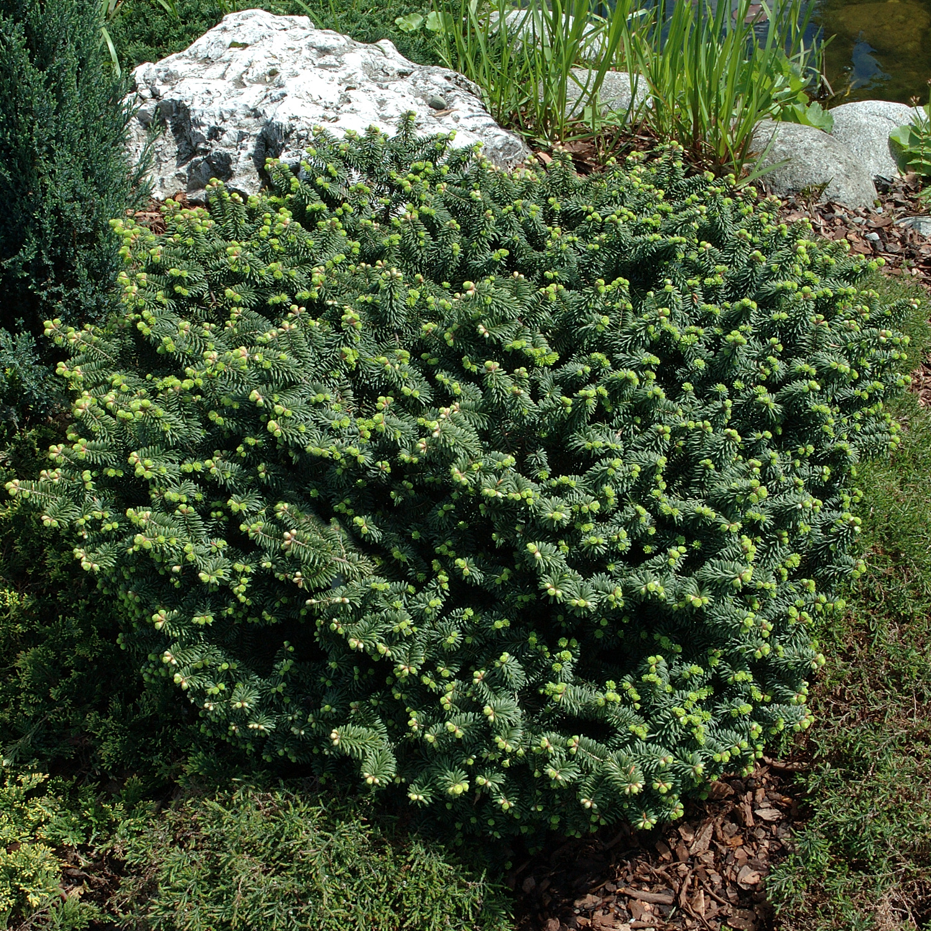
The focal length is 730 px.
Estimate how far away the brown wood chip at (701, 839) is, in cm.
316.0
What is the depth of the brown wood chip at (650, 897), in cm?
305.3
